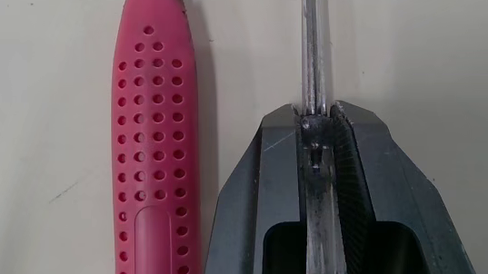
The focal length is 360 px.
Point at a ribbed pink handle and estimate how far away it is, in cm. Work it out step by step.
Location: (155, 151)
Edges: (113, 147), (197, 146)
Span in pixels = √((197 - 113)² + (147 - 146)²) = 84 px
Actual span ≈ 2.1 cm
Depth = focal length × actual span / span in pixels = 360 × 2.1 / 84 = 9.0 cm
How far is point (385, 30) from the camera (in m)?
0.10
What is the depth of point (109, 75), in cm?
10.1
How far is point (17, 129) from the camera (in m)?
0.10
